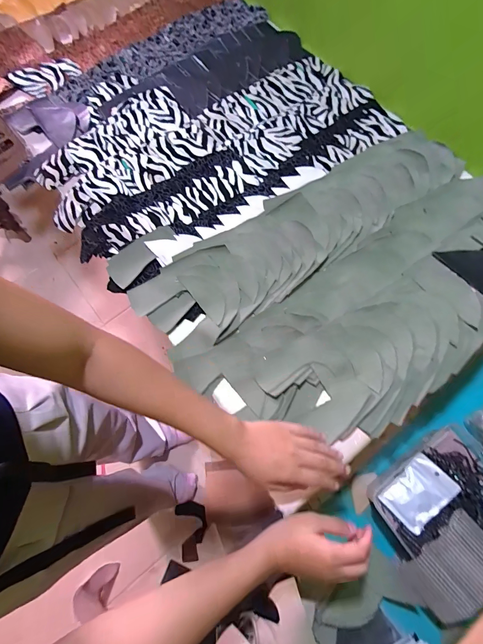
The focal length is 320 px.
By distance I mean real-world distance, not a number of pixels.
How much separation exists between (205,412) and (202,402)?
1.2 cm

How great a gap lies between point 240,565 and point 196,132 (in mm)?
694

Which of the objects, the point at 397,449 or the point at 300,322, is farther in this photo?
the point at 397,449

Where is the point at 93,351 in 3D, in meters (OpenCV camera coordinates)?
(-0.148, 0.030, 0.321)

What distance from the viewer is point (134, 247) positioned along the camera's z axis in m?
0.54

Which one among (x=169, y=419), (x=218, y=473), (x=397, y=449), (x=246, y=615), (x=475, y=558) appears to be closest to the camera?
(x=169, y=419)

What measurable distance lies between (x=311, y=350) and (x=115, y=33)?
0.87m

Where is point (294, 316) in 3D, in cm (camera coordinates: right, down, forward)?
(8.5, -0.9, 51.4)

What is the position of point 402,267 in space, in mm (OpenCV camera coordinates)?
(266, -90, 531)

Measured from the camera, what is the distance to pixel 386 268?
1.738 ft

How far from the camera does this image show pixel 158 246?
540mm

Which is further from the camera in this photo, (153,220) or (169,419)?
(153,220)

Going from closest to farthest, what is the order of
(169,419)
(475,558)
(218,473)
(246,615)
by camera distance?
1. (169,419)
2. (475,558)
3. (246,615)
4. (218,473)

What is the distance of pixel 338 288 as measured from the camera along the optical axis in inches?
20.64

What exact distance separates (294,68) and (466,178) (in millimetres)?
416

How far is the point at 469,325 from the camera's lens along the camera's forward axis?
49.0cm

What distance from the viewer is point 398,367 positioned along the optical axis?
0.47 metres

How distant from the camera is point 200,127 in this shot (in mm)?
627

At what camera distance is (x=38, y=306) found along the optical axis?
0.878 ft

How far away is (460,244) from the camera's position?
54.5 centimetres

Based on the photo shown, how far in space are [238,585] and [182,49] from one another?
0.97 metres

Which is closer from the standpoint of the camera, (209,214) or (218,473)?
(209,214)

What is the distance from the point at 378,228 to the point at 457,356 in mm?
244
